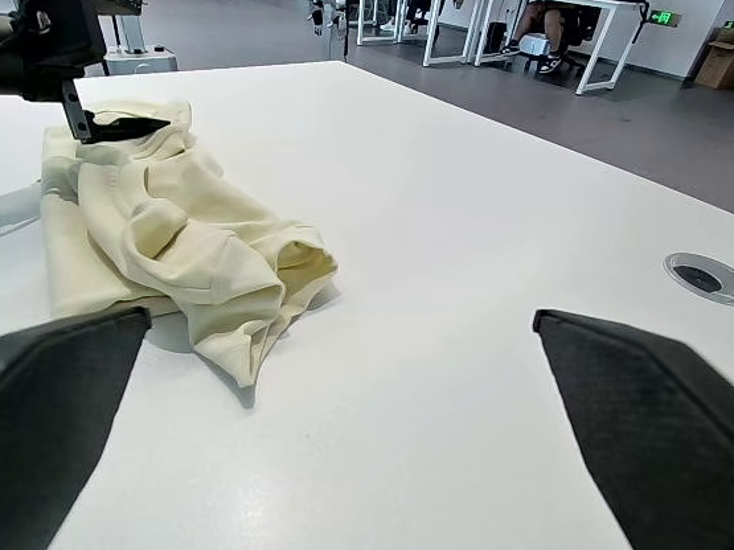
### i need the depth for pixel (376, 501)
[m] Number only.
0.159

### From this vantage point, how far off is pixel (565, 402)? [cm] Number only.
9.0

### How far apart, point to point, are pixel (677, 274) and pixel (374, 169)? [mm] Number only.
269

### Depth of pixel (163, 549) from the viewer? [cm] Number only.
13.9

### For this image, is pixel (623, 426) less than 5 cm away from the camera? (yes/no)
no

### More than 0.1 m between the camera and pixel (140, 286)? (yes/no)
yes

